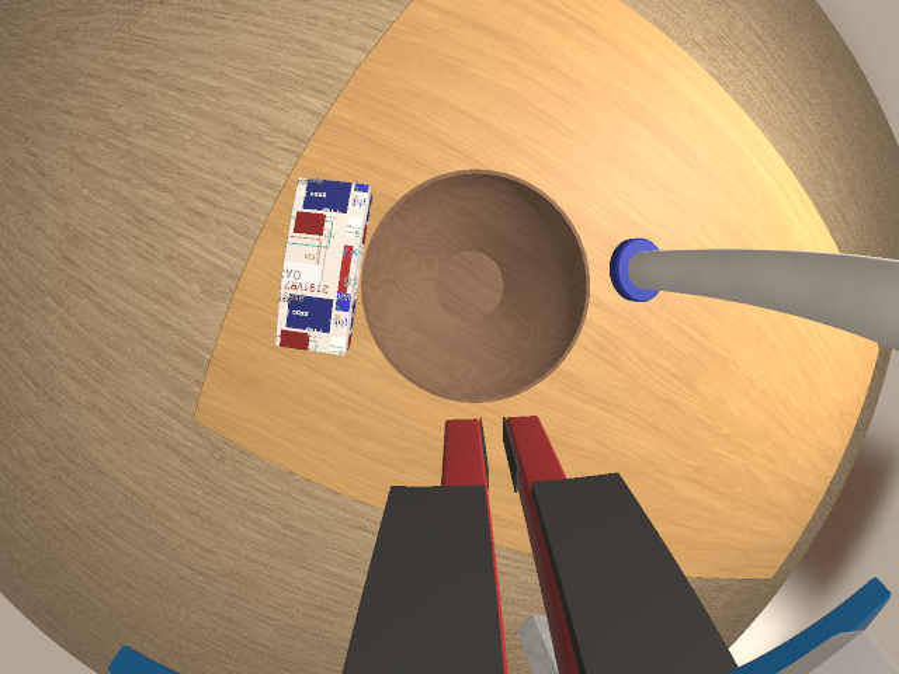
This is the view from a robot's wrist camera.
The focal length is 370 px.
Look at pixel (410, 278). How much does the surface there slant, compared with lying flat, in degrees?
37

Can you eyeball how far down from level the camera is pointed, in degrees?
78

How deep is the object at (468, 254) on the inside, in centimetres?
7.2

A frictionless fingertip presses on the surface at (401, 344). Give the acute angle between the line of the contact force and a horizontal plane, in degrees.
42

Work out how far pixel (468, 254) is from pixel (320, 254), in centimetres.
17.5

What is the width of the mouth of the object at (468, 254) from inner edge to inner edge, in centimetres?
23.8

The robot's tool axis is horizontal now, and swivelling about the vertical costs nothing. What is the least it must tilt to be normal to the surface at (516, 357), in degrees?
47

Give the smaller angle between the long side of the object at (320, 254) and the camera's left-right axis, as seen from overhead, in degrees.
81

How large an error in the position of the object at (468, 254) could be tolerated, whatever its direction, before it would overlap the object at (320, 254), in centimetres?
1.5

